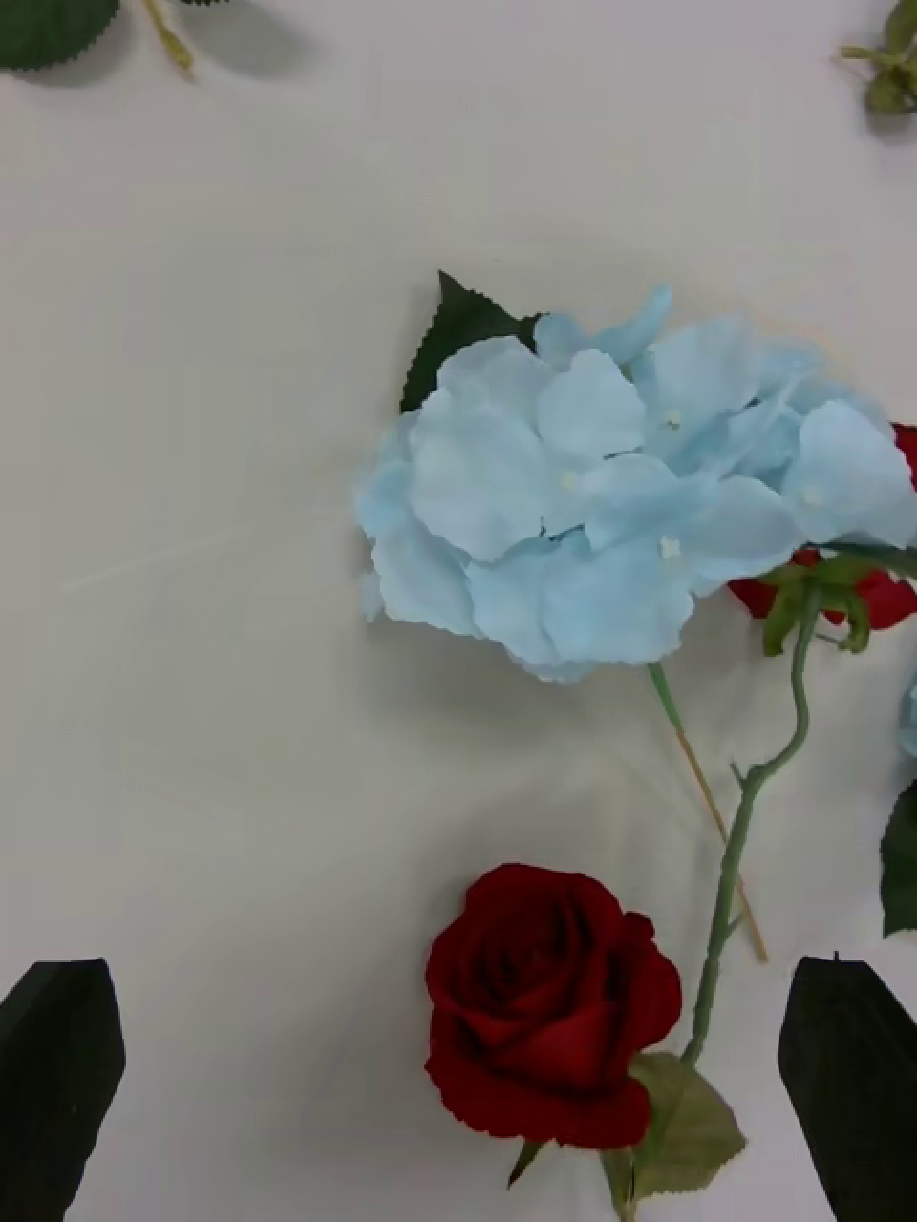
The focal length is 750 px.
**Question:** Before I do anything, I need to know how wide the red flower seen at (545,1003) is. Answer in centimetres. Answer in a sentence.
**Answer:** That'd be about 7.4 centimeters.

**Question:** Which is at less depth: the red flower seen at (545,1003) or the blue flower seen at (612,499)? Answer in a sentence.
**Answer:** I'd say the blue flower.

